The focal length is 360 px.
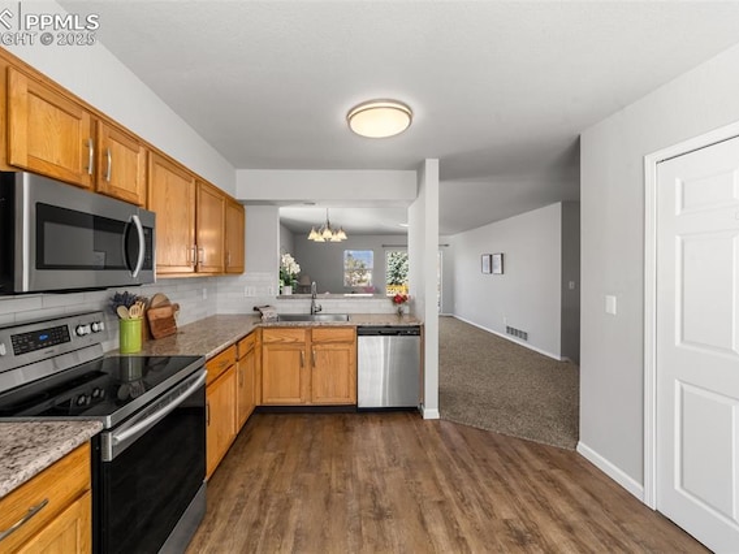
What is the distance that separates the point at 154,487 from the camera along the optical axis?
1.46 meters

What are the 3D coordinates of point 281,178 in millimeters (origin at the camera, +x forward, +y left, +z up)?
(3677, 912, 1012)

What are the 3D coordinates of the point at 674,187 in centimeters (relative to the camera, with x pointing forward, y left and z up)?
(207, -167, 49)

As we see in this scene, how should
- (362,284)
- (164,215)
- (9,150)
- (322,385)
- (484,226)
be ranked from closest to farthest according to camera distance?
(9,150) < (164,215) < (322,385) < (484,226) < (362,284)

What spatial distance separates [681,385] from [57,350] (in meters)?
3.17

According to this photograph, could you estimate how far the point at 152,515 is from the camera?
1.44 m

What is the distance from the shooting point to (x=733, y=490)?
1791 mm

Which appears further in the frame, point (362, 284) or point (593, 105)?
point (362, 284)

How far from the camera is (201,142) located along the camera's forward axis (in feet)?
9.14

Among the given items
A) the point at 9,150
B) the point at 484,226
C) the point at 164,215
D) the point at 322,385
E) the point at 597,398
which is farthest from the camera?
the point at 484,226

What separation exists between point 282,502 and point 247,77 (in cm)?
244

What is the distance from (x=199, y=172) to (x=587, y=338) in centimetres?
321

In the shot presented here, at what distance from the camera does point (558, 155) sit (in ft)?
10.9

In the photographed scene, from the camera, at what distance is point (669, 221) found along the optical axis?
2.09 meters

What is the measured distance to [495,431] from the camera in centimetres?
316

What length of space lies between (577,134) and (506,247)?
14.9 feet

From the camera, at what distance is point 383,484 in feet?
7.66

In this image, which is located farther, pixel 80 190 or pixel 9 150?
pixel 80 190

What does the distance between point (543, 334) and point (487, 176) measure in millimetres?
3207

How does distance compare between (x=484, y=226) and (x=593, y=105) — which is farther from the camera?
(x=484, y=226)

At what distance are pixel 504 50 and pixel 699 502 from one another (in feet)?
8.17

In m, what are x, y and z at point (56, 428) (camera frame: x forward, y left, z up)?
(1.08, 0.98, -0.47)

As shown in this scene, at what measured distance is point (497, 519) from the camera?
2.04m
